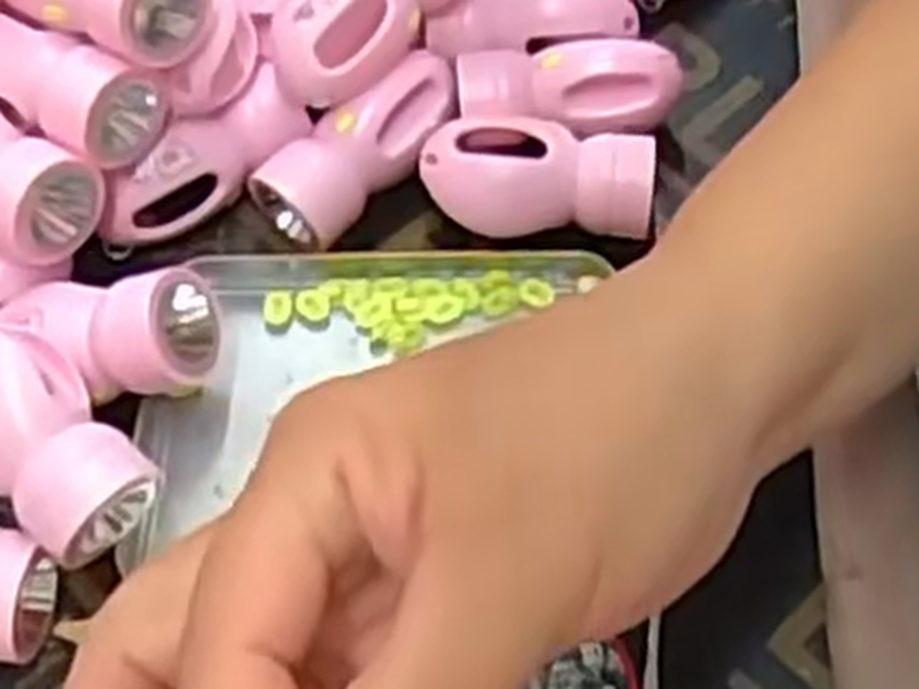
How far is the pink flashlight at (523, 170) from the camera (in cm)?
42.3
